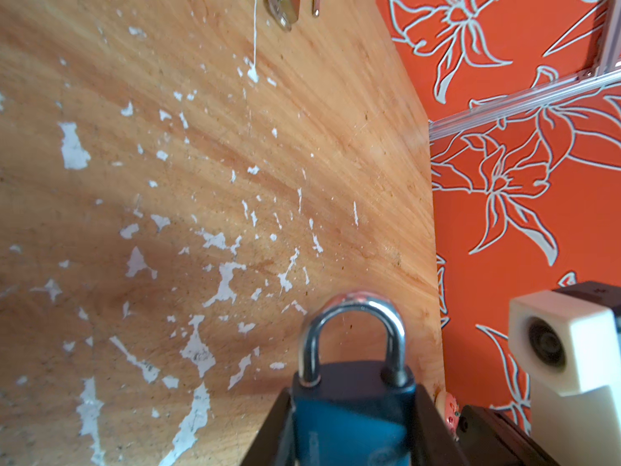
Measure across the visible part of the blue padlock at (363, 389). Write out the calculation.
True size: about 3.6 cm
Endpoints: (292, 389), (415, 389)
Size in pixels = 415 - 292 = 123 px
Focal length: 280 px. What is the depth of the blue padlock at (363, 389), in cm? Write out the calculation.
Depth = focal length * true size / size in pixels = 280 * 3.6 / 123 = 8.2 cm
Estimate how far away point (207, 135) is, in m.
0.183
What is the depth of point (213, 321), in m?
0.170
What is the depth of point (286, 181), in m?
0.244
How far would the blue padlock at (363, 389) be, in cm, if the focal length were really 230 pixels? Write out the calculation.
Depth = focal length * true size / size in pixels = 230 * 3.6 / 123 = 6.7 cm
